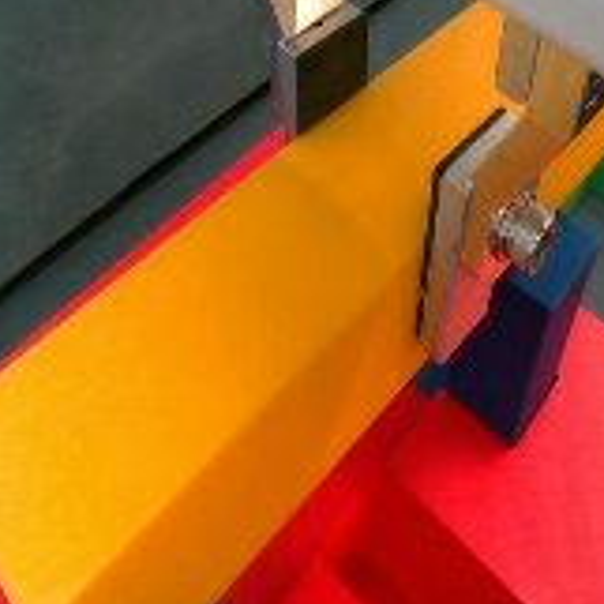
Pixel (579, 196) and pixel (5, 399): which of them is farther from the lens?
Between pixel (5, 399) and pixel (579, 196), the one that lies farther from the camera is pixel (579, 196).
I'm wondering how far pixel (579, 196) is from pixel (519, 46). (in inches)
As the crow flies, pixel (519, 46) to pixel (579, 196) is 10.8 in.
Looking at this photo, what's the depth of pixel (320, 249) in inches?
Pixel (320, 249) has a depth from the camera of 4.7 in.
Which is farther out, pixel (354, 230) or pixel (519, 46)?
Looking at pixel (354, 230) and pixel (519, 46), the one further back is pixel (354, 230).
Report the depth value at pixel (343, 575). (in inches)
The distance from the camera to pixel (343, 575) is 8.9 in.
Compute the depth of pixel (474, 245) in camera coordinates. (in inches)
The depth of pixel (474, 245) is 4.4 in.
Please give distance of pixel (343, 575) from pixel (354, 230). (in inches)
The distance separating pixel (343, 575) and pixel (354, 230) is roughly 5.5 in.
